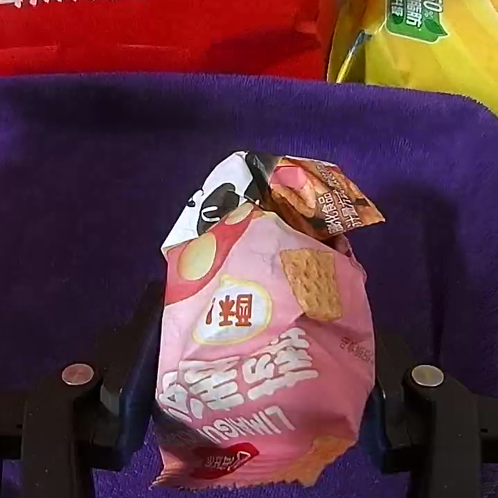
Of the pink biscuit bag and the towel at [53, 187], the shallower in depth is the pink biscuit bag.
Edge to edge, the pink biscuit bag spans four centimetres.
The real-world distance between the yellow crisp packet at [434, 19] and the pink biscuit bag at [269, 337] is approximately sixteen centimetres.
